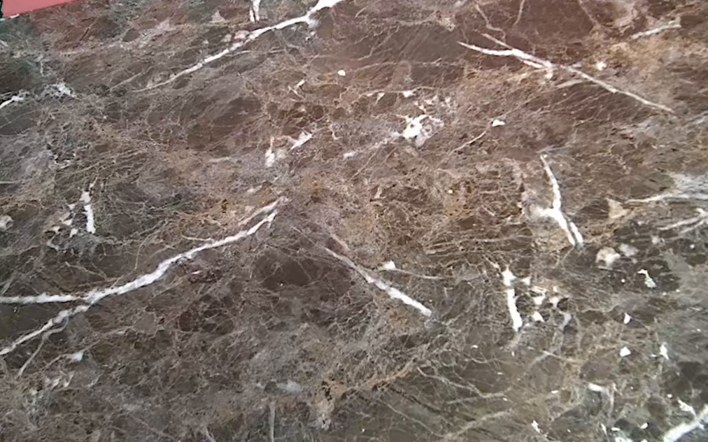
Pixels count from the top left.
Camera-wise, pixel (524, 8) or pixel (673, 247), which is closer?
A: pixel (524, 8)
B: pixel (673, 247)
-> B
Camera-wise, pixel (292, 27) or pixel (272, 292), which is closer?
A: pixel (272, 292)
B: pixel (292, 27)
-> A
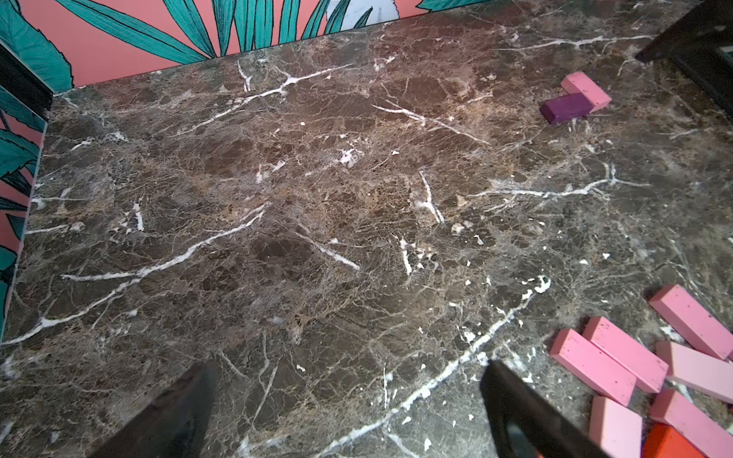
Camera-wise, pixel (92, 120) or pixel (345, 321), which is closer?
A: pixel (92, 120)
B: pixel (345, 321)
-> B
Camera-wise, pixel (417, 230) or pixel (567, 31), which is closer?
A: pixel (567, 31)
B: pixel (417, 230)
-> B
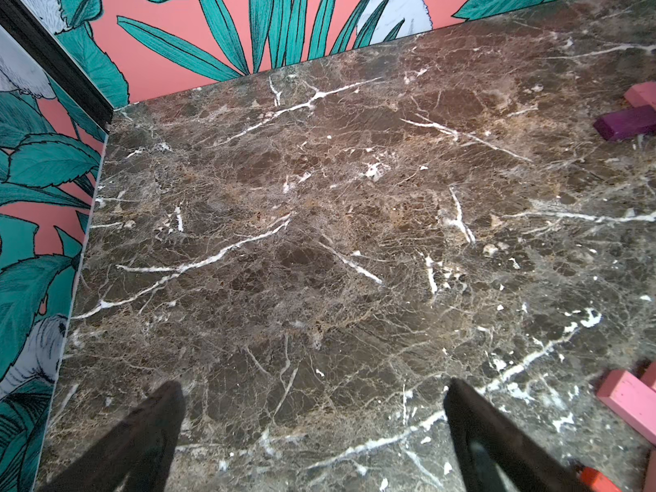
Camera-wise, pixel (468, 392) or pixel (632, 71), which is closer?
A: pixel (632, 71)
B: pixel (468, 392)
-> B
Camera-wise, pixel (402, 146) or pixel (180, 270), which is closer?
A: pixel (180, 270)
B: pixel (402, 146)
-> A
